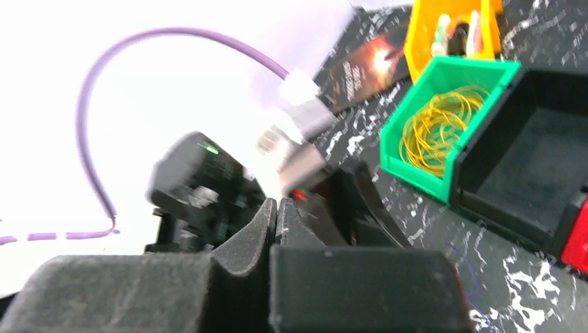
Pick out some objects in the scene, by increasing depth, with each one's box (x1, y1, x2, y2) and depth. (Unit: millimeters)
1. black plastic bin: [450, 67, 588, 257]; 362 mm
2. yellow string bundle: [399, 86, 488, 177]; 439 mm
3. green plastic bin: [380, 56, 521, 203]; 441 mm
4. white tube: [465, 10, 481, 58]; 490 mm
5. white tube: [431, 14, 451, 56]; 526 mm
6. yellow plastic bin: [405, 0, 503, 83]; 536 mm
7. purple thread: [0, 27, 288, 246]; 621 mm

